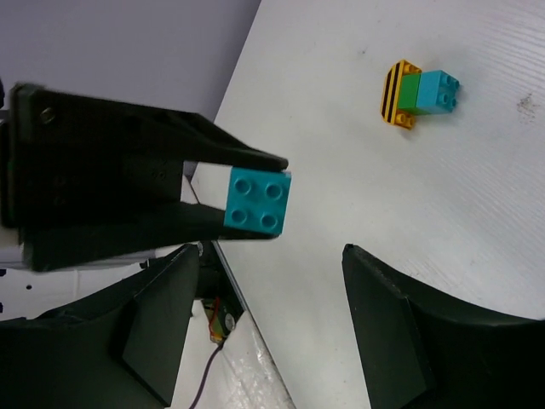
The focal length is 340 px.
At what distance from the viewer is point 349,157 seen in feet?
1.340

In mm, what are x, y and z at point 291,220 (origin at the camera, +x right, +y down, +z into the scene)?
(32, 25, 487)

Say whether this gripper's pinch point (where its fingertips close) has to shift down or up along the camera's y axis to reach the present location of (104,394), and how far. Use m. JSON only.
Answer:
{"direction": "down", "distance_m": 0.019}

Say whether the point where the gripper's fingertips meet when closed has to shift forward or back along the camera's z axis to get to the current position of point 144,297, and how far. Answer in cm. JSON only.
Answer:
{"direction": "back", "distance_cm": 6.0}

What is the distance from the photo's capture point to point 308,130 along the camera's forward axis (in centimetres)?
47.0

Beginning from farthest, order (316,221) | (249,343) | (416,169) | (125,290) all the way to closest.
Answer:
(249,343) > (316,221) > (416,169) > (125,290)

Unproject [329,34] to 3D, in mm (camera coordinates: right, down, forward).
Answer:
(81, -226, 447)

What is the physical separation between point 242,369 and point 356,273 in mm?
507

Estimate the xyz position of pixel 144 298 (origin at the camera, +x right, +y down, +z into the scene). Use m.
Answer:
(-0.033, 0.025, 0.089)

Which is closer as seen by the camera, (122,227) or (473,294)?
(122,227)

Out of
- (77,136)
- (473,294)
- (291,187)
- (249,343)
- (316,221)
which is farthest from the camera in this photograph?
(249,343)

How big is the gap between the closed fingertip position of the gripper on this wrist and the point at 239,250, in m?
0.452

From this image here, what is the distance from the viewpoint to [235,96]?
2.106 feet

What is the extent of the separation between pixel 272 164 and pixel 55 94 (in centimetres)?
10.1

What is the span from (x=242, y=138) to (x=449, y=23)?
0.372 meters

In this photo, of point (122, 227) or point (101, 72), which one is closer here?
point (122, 227)

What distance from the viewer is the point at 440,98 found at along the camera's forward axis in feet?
0.966

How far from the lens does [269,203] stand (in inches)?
6.73

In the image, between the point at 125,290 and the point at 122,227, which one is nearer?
the point at 125,290

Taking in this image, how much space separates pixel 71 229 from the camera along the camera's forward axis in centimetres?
15.7

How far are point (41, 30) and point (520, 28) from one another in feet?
2.049

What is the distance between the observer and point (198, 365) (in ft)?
2.234

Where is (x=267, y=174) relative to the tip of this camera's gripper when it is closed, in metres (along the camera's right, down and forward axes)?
(-0.001, -0.035, 0.020)

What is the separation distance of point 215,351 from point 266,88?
48.6 cm

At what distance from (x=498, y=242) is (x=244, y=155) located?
235 mm

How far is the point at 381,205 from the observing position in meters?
0.368

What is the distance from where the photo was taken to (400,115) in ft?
1.072
